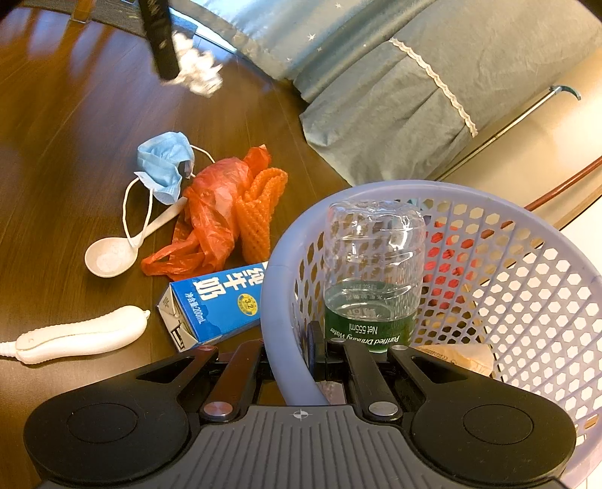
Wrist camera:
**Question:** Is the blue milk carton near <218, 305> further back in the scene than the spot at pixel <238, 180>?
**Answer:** no

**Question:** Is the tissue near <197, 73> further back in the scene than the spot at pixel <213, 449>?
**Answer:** yes

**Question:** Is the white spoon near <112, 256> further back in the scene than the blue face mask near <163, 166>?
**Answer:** no

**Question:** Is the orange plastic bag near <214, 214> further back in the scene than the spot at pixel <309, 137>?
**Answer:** no

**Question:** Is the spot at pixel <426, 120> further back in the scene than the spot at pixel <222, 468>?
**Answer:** yes

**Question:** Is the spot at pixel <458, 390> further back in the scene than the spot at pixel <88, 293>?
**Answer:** no

